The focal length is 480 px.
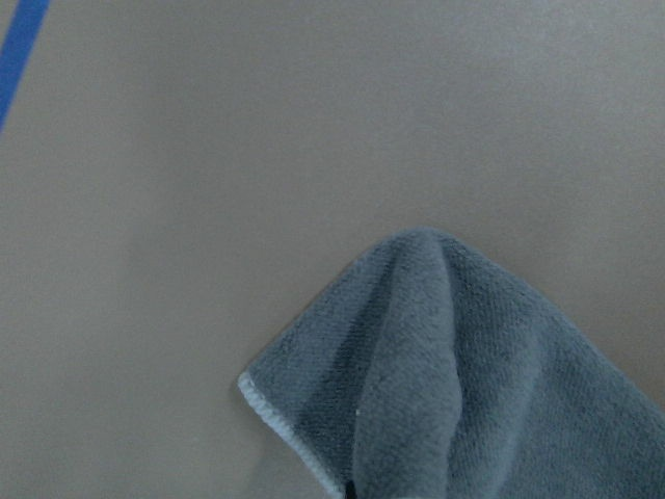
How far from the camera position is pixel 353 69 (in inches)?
6.94

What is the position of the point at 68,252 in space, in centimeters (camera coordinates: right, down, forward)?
(-10.0, 0.2, 18.1)

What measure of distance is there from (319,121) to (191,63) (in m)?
0.051

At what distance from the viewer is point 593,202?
0.184 meters

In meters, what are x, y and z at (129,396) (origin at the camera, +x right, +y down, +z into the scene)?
(-0.080, 0.058, 0.188)

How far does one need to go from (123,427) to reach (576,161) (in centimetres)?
20.4

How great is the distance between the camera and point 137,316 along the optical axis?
0.185 metres

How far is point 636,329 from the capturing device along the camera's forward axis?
0.191 metres

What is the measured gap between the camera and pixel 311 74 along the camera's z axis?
0.176m

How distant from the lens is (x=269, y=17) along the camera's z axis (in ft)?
0.569

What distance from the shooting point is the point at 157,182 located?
179 mm

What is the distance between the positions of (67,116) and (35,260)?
0.181 ft

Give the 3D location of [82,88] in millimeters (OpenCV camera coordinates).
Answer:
(-91, -58, 175)

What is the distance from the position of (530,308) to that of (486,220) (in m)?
0.036

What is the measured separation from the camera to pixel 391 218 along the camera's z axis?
0.600 feet

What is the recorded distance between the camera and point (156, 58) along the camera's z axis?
0.571ft

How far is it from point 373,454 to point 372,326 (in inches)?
1.86
